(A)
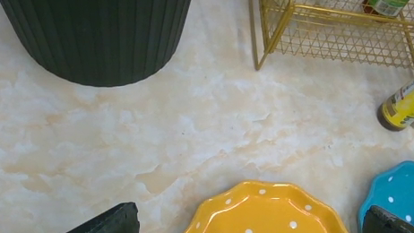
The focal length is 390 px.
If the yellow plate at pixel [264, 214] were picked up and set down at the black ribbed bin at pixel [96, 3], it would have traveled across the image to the left.
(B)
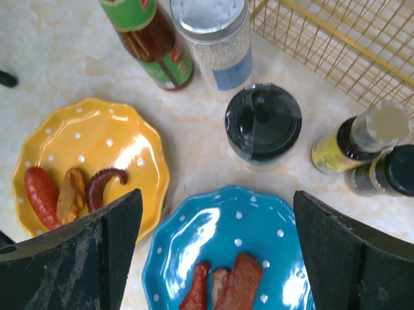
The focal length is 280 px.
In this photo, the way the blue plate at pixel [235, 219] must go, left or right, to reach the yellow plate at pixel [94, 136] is left.
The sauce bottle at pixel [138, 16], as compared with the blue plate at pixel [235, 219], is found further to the left in the image.
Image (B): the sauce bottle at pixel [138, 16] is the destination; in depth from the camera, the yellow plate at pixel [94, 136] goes closer
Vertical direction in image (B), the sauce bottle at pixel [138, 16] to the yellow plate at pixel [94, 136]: down.
